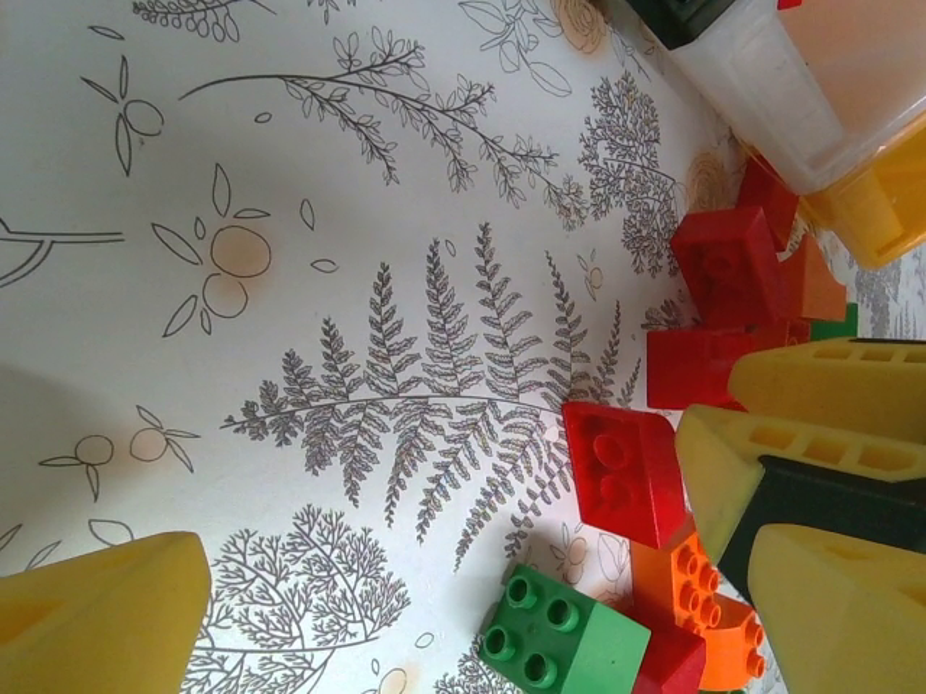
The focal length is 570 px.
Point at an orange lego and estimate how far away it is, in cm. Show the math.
Position in the image: (815, 297)
Edge pixels: (809, 236), (816, 318)
Size in the image = √((816 − 809)² + (318 − 236)²) = 82 px
Real size ≈ 3.9 cm
Distance = focal length × real size ÷ size in the image = 570 × 3.9 ÷ 82 = 27.1 cm
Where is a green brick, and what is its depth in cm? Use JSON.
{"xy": [551, 639], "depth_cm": 16.3}
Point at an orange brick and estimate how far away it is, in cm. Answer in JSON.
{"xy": [676, 579], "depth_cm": 21.8}
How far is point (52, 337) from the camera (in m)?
0.100
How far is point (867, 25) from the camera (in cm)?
25.0
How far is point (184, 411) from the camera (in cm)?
11.5
